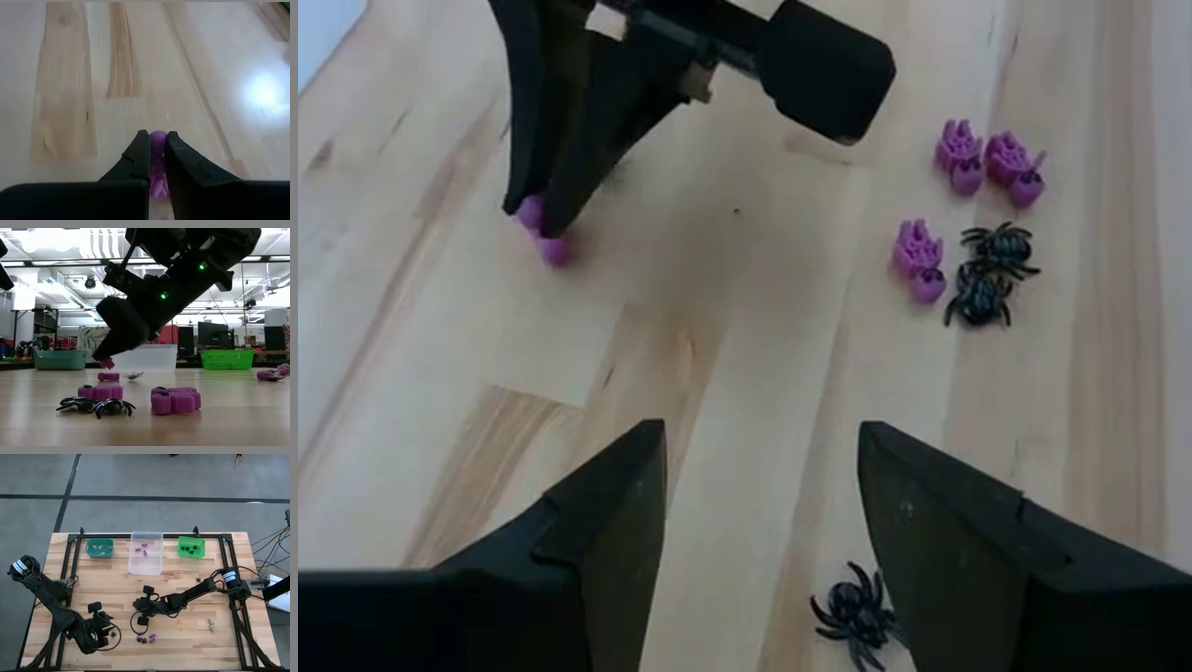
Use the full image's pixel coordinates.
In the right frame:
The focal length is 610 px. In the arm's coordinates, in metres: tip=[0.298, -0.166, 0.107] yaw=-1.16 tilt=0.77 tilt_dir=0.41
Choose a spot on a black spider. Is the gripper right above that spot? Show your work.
Black spider: pixel (857, 613)
Going straight down, the gripper lands at: (738, 528)
Gap right in the picture: about 0.039 m
Gap up in the picture: about -0.027 m
Picture right, in the arm's axes = (cos(yaw), sin(yaw)) = (cos(-1.16), sin(-1.16)) = (0.399, -0.917)
Picture up, in the arm's axes = (-sin(yaw), cos(yaw)) = (0.917, 0.399)
Move = gap right * picture right + gap up * picture up = 0.039 * (0.399, -0.917) + (-0.027) * (0.917, 0.399) = (-0.009, -0.047) m
New position = tip + move = (0.298, -0.166) + (-0.009, -0.047) = (0.289, -0.213) m
Length of the move = sqrt((-0.009)^2 + (-0.047)^2) = 0.048 m
Lined up (within 0.02 m)? 0.048 >= 0.02, so no
